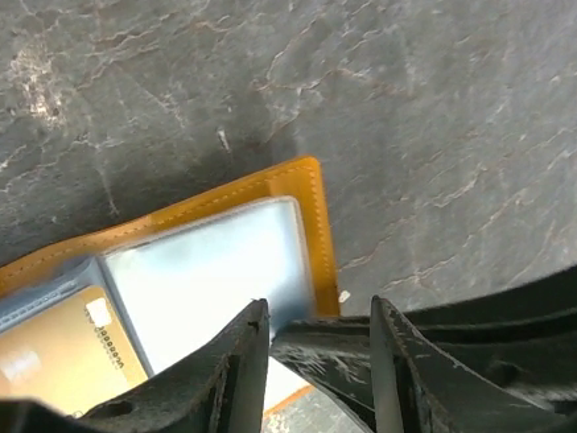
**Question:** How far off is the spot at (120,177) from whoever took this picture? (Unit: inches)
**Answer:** 6.3

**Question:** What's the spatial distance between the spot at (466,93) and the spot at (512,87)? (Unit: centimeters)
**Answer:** 4.5

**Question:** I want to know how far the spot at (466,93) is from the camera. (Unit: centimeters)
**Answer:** 25.7

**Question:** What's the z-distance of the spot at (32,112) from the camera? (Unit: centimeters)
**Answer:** 13.9

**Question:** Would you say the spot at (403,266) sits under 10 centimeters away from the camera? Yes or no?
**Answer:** No

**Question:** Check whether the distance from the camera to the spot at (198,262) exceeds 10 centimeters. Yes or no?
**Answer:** Yes

